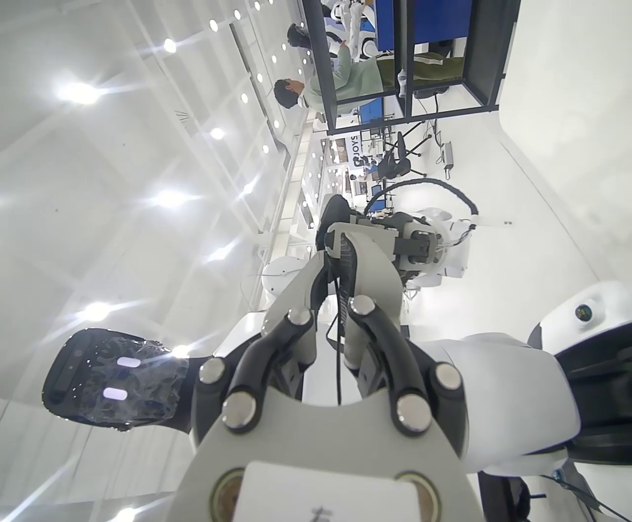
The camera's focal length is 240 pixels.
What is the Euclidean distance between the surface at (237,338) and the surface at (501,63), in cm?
129.6 centimetres
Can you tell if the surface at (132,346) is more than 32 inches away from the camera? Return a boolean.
False
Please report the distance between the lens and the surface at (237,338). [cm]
44.1 centimetres
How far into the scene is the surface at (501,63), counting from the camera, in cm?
82.8 centimetres
